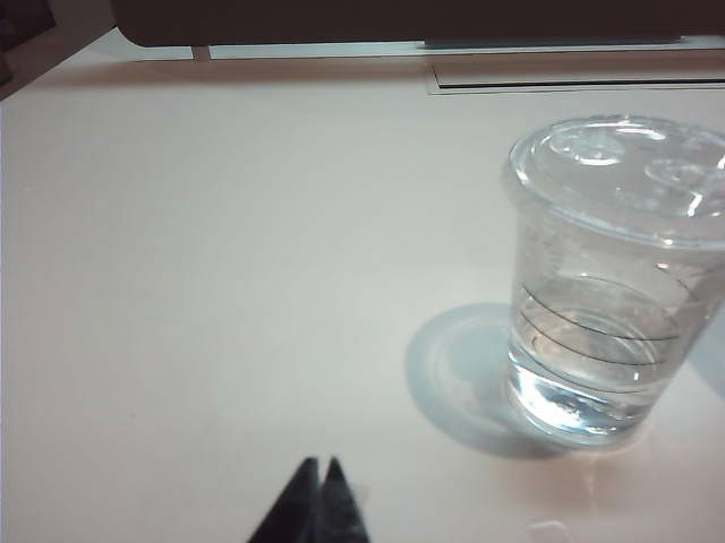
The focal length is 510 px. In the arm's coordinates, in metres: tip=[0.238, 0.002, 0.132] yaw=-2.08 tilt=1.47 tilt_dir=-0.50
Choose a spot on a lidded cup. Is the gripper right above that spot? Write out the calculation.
Lidded cup: pixel (613, 283)
Spot straight below the gripper: below the image
Error right in the image ≈ 0.088 m
Error up in the image ≈ 0.083 m
Image right, in the arm's axes = (cos(yaw), sin(yaw)) = (cos(-2.08), sin(-2.08)) = (-0.487, -0.873)
Image up, in the arm's axes = (-sin(yaw), cos(yaw)) = (0.873, -0.487)
Move = error right × image right + error up × image up = 0.088 × (-0.487, -0.873) + 0.083 × (0.873, -0.487) = (0.030, -0.117) m
Goal = tip + move = (0.238, 0.002) + (0.030, -0.117) = (0.268, -0.115) m
Length of the move = √(0.030² + (-0.117)²) = 0.121 m
Lined up (within 0.02 m)? 0.121 ≥ 0.02, so no
